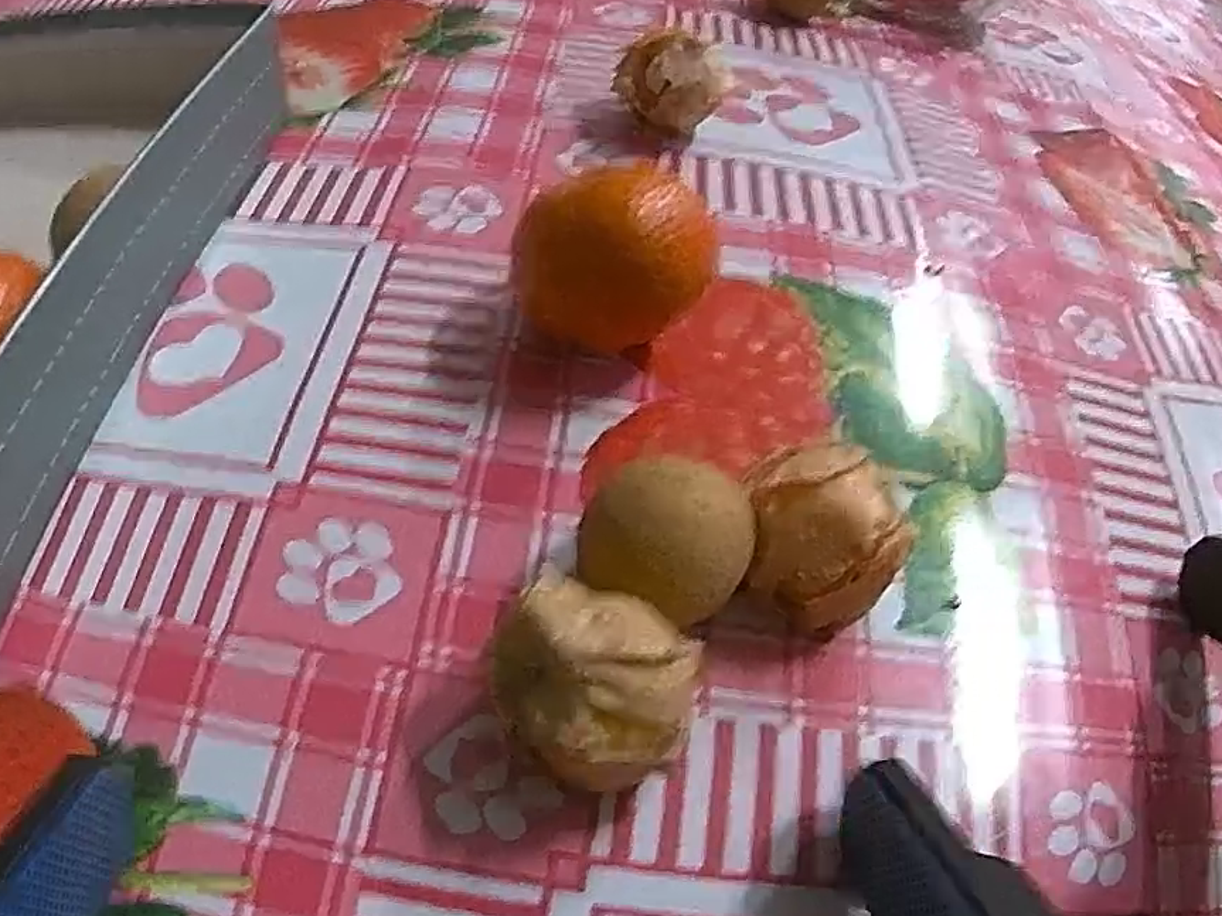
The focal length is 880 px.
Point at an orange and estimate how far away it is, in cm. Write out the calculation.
Pixel: (612, 252)
Opposite edges: (545, 191), (675, 321)
Apparent span = √((675 − 545)² + (321 − 191)²) = 184 px
Real span ≈ 3.2 cm
Depth = focal length × real span ÷ apparent span = 880 × 3.2 ÷ 184 = 15.3 cm
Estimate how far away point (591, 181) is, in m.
0.144
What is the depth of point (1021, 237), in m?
0.193
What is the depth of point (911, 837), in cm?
8.8
